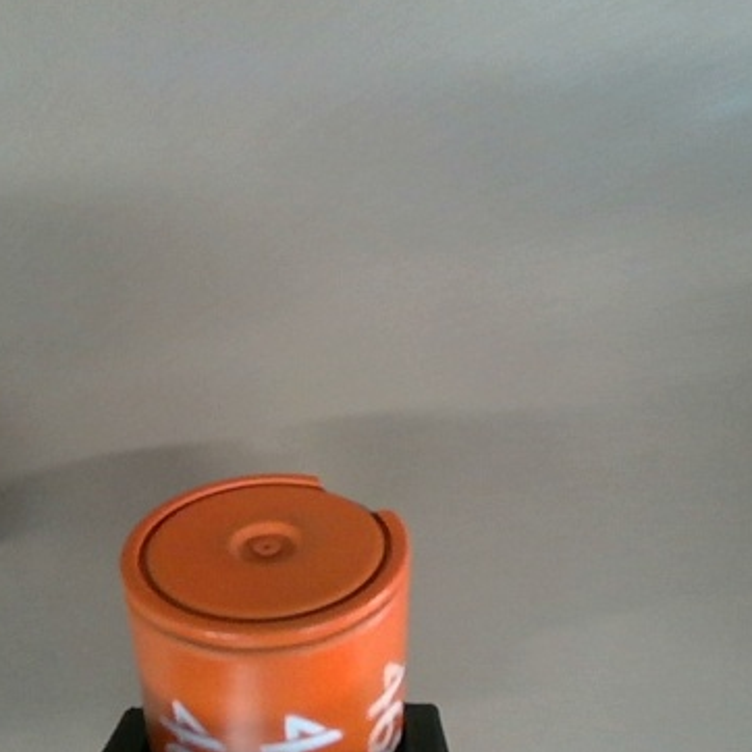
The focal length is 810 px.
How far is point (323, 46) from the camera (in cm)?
15.3
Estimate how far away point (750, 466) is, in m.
0.205
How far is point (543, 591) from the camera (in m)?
0.211
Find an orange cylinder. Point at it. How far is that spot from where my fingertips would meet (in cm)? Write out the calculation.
Where the fingertips would meet: pixel (282, 749), depth ≈ 16.4 cm
Orange cylinder: pixel (264, 582), depth ≈ 12.1 cm
Ahead = object depth - fingertip depth = 12.1 - 16.4 = -4.3 cm
Right of the fingertips ≈ 0.0 cm
Down from the fingertips ≈ -4.2 cm
Straight-line distance = √(ahead² + right² + down²) = √((-4.3)² + 0.0² + (-4.2)²) = 6.0 cm
